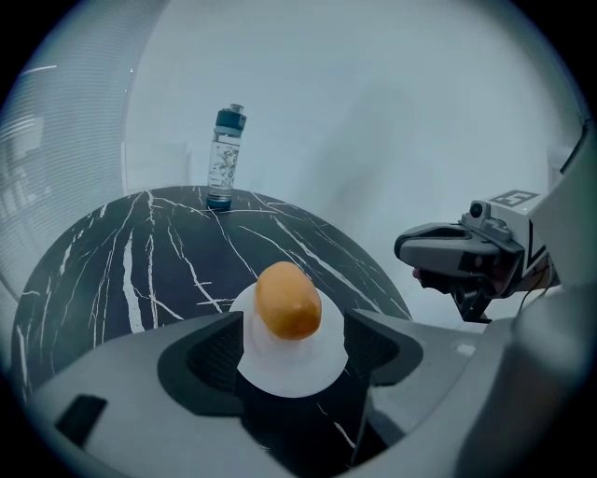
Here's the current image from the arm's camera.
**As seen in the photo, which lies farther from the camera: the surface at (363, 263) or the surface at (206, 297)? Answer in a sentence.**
Between the surface at (363, 263) and the surface at (206, 297), the more distant from the lens is the surface at (363, 263).

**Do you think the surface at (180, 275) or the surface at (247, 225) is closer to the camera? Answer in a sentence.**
Between the surface at (180, 275) and the surface at (247, 225), the one closer to the camera is the surface at (180, 275).

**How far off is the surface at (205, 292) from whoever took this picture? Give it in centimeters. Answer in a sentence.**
The surface at (205, 292) has a depth from the camera of 15.7 centimetres.

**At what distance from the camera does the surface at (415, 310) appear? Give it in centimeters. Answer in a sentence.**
The surface at (415, 310) appears at a camera distance of 67.5 centimetres.

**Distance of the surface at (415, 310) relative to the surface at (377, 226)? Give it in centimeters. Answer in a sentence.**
Measured in 3D, the distance from the surface at (377, 226) to the surface at (415, 310) is 63.5 centimetres.

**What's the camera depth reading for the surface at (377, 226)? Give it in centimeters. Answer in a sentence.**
Along the camera's viewing axis, the surface at (377, 226) is 59.1 centimetres out.

